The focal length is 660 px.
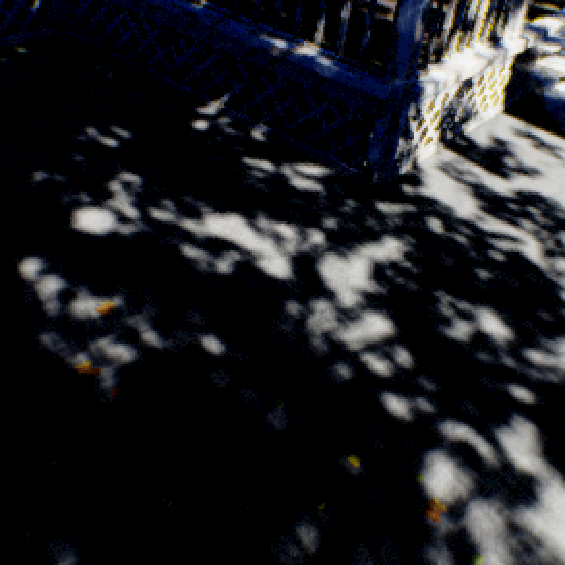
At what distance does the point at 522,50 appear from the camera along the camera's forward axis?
25.9ft

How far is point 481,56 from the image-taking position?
6787 millimetres

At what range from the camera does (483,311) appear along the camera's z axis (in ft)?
17.1

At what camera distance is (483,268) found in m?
5.67

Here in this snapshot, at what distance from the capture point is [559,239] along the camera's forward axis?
6.19m

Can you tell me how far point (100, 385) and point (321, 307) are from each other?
171 centimetres

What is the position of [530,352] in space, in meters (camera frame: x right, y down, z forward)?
(1.87, 0.51, 4.89)

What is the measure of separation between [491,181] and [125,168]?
3.78m

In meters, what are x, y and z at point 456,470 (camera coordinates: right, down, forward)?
(1.06, 1.12, 3.99)

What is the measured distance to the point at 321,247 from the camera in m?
5.64

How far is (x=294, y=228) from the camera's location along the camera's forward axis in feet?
19.1

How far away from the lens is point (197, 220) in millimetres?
5748

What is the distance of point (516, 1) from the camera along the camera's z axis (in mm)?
7159

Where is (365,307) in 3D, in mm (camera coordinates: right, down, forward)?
(654, 179, 5086)
